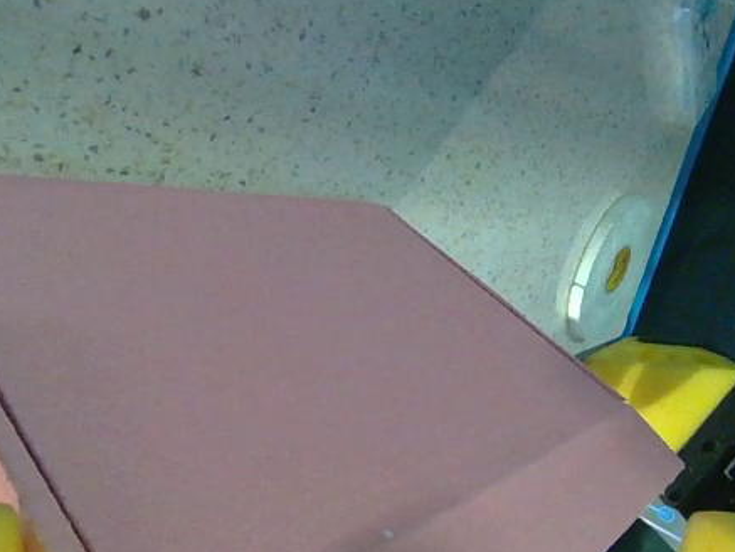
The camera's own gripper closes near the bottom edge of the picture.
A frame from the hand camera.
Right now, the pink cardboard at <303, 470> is 3 centimeters from the gripper tips.
